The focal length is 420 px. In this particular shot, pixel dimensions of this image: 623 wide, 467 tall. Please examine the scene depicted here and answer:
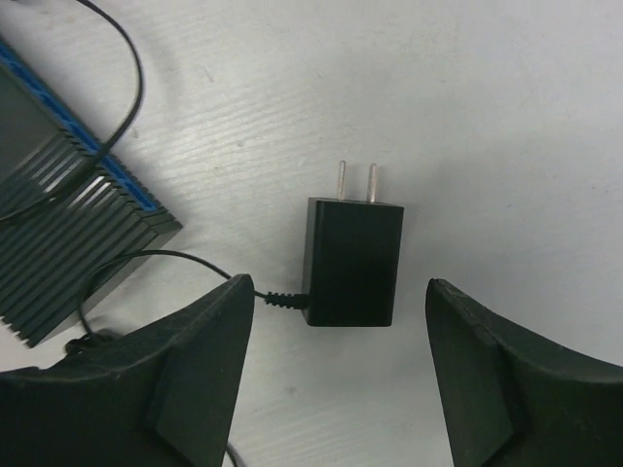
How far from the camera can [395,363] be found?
194mm

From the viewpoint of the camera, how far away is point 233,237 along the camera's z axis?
7.34 inches

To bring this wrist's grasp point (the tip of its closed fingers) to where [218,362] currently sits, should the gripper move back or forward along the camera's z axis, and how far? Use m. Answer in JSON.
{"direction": "back", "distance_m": 0.039}

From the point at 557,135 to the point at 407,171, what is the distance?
70 millimetres

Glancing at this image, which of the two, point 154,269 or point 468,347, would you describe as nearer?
point 468,347

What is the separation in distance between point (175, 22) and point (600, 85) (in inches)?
7.29

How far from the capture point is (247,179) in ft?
0.601

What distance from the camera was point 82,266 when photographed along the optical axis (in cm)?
16.0

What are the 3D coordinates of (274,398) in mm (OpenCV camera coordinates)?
(-17, 76, 196)

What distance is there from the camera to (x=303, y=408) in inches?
7.75

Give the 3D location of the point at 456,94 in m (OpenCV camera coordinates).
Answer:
(0.063, -0.060, 0.178)

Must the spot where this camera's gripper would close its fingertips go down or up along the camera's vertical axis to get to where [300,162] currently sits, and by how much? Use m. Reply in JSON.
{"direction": "up", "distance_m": 0.048}

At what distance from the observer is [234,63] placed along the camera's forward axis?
0.582 feet

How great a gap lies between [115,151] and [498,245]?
0.563 ft

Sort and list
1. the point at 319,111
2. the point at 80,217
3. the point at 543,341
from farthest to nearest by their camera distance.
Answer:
the point at 319,111
the point at 80,217
the point at 543,341

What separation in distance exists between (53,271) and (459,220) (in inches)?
6.44

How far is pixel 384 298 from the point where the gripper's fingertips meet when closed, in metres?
0.025

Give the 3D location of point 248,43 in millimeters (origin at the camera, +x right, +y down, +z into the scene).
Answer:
(-26, -79, 176)

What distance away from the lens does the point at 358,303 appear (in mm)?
164

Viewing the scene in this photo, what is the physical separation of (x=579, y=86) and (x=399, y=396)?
0.164m

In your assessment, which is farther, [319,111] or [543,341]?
[319,111]

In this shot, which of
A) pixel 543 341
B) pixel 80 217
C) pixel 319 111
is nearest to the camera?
pixel 543 341

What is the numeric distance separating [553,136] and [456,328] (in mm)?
124

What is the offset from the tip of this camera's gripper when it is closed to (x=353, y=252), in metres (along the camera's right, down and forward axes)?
(0.007, -0.011, 0.012)

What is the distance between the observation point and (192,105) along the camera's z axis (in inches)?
7.07

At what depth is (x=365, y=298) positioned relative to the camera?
0.537 feet

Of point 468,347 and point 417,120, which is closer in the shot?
point 468,347
